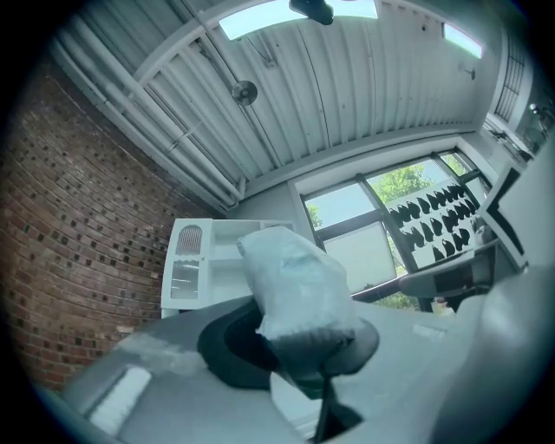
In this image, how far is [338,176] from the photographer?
1.704m

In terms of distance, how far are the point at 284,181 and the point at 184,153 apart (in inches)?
50.07

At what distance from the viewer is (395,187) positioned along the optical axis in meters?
1.475

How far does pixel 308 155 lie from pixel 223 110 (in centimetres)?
120.7

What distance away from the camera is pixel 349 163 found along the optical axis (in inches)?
60.22

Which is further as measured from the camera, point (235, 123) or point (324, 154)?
point (324, 154)

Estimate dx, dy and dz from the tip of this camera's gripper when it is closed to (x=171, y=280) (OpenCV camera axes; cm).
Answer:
(-68.7, 29.7, 53.2)

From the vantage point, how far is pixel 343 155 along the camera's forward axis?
1528 millimetres

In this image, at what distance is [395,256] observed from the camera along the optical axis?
1.274 meters

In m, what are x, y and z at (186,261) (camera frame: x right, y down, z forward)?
(-0.617, 0.243, 0.735)

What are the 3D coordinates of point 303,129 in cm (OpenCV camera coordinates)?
(27.7, -115.3, 137.6)

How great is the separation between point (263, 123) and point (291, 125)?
33.7 cm

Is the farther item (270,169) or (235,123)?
(270,169)

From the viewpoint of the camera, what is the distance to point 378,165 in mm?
1575

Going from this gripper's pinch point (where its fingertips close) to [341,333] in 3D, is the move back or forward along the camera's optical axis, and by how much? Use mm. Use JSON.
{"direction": "back", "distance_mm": 59}

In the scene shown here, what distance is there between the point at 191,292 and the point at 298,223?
45.32 inches

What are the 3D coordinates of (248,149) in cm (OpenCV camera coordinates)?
(-39.8, -94.0, 148.8)

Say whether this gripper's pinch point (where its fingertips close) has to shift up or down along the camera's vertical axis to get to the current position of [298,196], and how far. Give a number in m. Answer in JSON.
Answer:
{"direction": "up", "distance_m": 0.400}

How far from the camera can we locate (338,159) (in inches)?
62.36

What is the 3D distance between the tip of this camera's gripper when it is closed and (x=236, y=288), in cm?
102.7

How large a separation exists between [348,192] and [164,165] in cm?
231.9

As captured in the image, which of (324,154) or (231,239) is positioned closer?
(231,239)

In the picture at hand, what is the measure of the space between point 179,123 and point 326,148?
1.838 metres

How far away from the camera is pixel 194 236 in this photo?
2.765 ft

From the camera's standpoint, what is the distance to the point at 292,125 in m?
1.327
